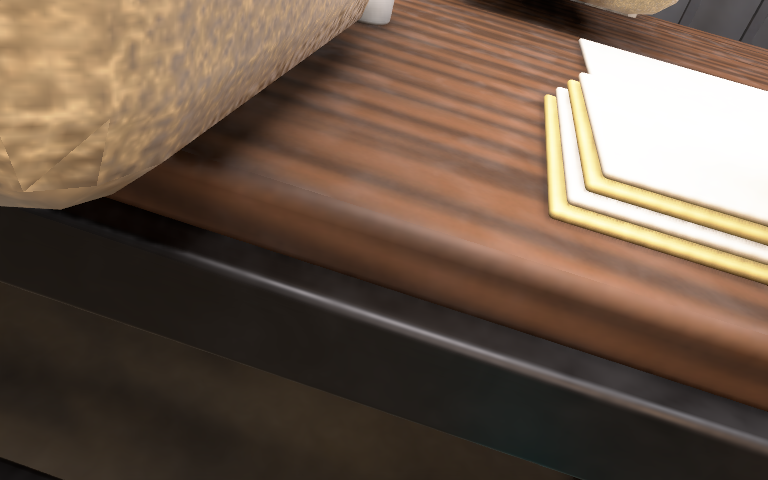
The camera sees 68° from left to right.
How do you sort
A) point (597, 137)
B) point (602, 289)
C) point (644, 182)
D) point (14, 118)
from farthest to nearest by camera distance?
point (597, 137) > point (644, 182) > point (602, 289) > point (14, 118)

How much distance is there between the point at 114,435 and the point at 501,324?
96.8 centimetres

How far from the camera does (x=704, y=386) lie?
34.2 centimetres

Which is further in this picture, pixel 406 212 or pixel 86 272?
pixel 86 272

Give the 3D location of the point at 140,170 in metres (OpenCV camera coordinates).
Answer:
(-0.108, -0.031, 0.251)

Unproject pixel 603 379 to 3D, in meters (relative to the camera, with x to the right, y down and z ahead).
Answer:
(0.130, 0.082, 0.334)

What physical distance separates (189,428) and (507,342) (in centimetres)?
94.3

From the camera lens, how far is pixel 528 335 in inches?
13.86

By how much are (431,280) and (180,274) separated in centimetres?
15.5

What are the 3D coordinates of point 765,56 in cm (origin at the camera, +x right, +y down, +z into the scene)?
(80.4, -38.7, 119.2)

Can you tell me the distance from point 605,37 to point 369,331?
83.5 centimetres

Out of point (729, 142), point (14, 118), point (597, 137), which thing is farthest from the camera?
point (729, 142)

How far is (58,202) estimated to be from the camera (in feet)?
0.776

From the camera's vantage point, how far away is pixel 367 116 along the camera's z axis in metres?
0.451

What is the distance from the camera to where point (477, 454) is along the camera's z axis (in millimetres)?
1208

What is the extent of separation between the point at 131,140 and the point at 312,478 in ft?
3.226

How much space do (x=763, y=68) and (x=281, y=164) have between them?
3.557ft

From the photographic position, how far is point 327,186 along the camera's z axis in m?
0.347

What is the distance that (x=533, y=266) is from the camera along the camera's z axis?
0.332 meters

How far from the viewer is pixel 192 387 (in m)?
1.187

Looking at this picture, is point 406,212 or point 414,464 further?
point 414,464

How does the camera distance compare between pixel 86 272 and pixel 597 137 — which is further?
pixel 597 137

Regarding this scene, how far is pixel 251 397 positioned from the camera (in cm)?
120.0
